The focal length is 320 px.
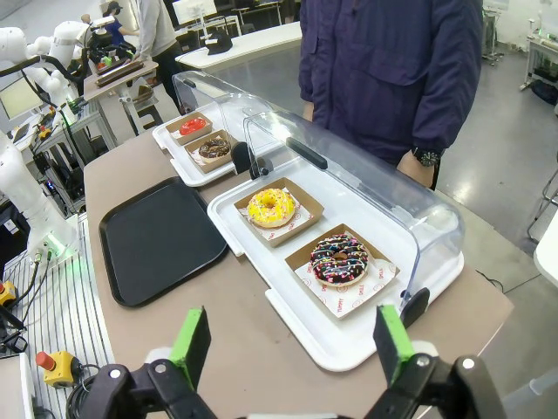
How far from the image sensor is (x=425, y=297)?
0.357 m

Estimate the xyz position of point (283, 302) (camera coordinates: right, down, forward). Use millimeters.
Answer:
(15, 122, 456)

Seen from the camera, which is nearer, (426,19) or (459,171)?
(426,19)

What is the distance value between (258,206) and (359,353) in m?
0.328

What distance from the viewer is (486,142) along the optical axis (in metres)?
1.760

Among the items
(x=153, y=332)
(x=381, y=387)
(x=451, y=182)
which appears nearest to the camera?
(x=381, y=387)

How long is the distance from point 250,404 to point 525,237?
4.949 ft

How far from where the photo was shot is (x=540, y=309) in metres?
0.915

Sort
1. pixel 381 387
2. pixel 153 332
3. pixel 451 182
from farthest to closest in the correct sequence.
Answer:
1. pixel 451 182
2. pixel 153 332
3. pixel 381 387

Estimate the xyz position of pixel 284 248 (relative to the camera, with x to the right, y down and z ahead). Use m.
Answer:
(0.019, 0.049, 0.543)

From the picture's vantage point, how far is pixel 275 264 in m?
0.525

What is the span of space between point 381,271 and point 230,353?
25.3cm

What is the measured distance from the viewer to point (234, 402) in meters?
0.384

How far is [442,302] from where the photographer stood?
39.6cm

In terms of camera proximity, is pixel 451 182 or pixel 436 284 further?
pixel 451 182

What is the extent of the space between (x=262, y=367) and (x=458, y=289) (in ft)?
0.993

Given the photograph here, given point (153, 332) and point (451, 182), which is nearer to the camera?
point (153, 332)

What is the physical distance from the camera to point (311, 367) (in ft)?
1.306

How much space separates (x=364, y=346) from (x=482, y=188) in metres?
1.583

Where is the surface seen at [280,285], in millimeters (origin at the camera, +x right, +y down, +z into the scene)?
(10, 104, 497)

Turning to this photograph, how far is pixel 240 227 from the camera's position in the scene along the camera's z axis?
1.988 ft

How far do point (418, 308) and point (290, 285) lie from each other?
0.201m

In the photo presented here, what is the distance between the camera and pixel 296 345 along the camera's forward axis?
426mm
